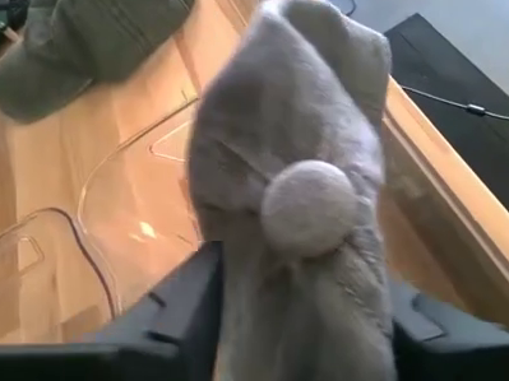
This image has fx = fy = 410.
how much do we translate the arm in the plane perpendicular to the gripper's axis to target the grey hat at x=107, y=10 0.138 m to the left; 0.076 m up
how far ahead of the gripper tips is the grey hat at x=107, y=10 along its axis about 0.347 m
